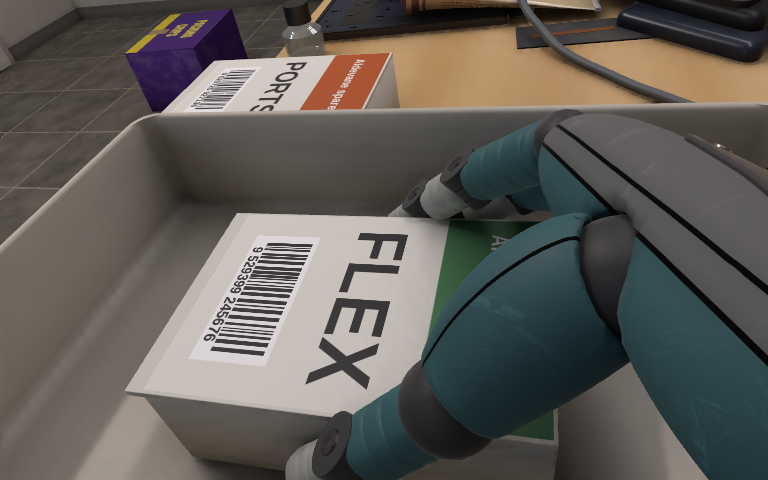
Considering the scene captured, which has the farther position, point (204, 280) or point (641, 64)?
point (641, 64)

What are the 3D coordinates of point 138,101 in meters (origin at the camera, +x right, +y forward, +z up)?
(-1.015, 2.220, 0.573)

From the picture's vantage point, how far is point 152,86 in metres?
2.045

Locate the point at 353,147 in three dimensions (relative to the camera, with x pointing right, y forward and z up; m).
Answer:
(-0.012, 0.211, 0.036)

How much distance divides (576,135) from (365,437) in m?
0.069

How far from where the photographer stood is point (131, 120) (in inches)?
82.47

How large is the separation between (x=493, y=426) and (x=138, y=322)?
158 mm

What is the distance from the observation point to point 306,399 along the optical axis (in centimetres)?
12.5

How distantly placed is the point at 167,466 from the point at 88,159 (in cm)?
204.2

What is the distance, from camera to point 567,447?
0.142 meters

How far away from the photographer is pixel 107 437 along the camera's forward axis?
0.165m

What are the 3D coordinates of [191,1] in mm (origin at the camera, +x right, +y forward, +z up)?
(-1077, 3004, 1334)

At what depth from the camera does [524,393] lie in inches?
3.17

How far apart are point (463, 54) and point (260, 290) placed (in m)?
0.245

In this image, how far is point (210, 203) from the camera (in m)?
0.249

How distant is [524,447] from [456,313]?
44 millimetres

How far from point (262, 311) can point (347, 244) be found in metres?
0.033

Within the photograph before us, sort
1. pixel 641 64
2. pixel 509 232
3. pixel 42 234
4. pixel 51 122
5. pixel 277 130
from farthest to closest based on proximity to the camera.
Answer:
pixel 51 122
pixel 641 64
pixel 277 130
pixel 42 234
pixel 509 232

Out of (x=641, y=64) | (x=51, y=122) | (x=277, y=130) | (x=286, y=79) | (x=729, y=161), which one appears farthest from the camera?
(x=51, y=122)

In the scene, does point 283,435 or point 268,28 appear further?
point 268,28

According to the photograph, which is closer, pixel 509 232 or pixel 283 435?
pixel 283 435

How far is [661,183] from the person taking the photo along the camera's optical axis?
7.5 cm

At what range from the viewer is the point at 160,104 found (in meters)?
2.096
